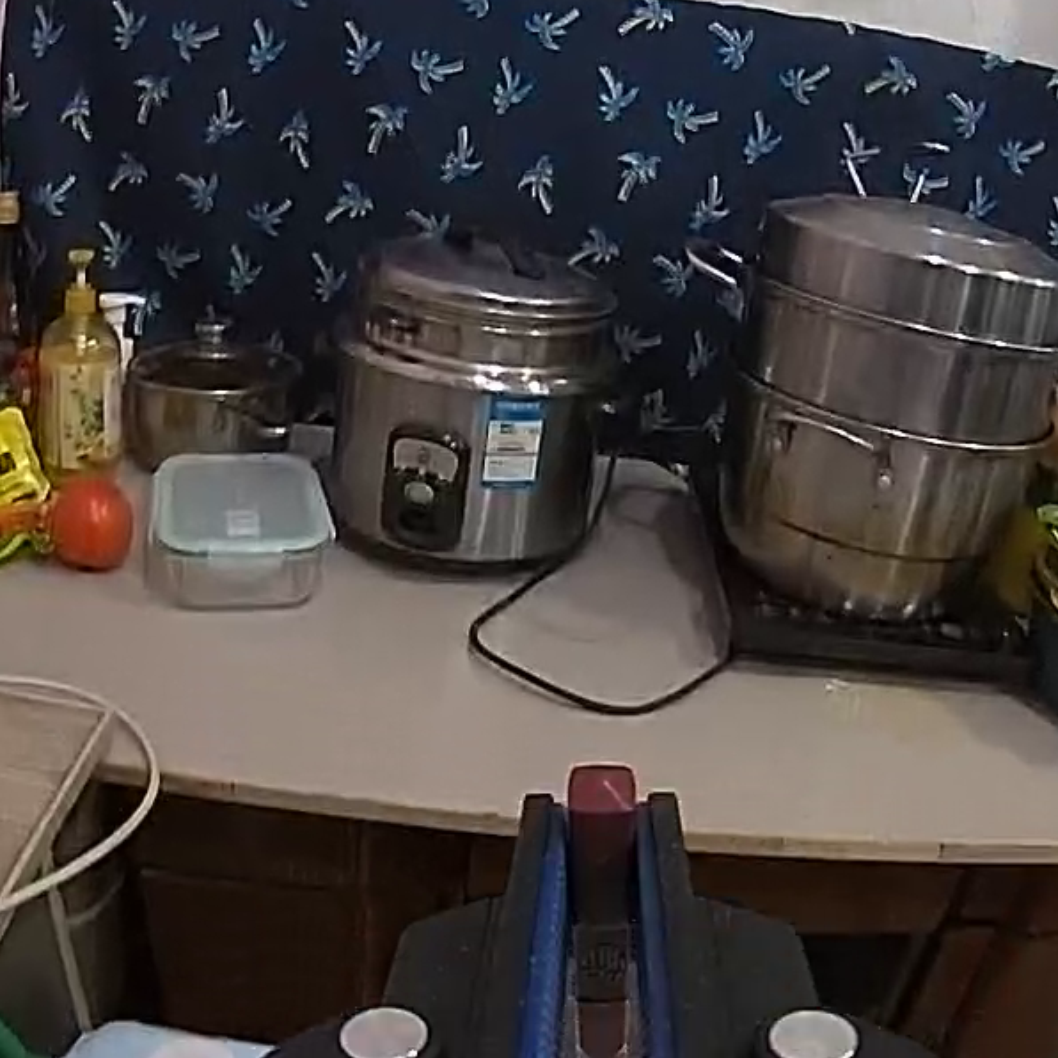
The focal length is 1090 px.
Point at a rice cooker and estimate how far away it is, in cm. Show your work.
Position in the image: (473, 345)
Edge pixels: (339, 379), (599, 423)
Apparent size = sqrt((599 - 339)**2 + (423 - 379)**2) = 264 px
Physical size ~ 23.0 cm
Distance from the camera = focal length * physical size / apparent size = 1090 * 23.0 / 264 = 95.0 cm
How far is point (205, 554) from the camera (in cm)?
81.0
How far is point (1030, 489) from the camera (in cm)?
96.7
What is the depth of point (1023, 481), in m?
0.90
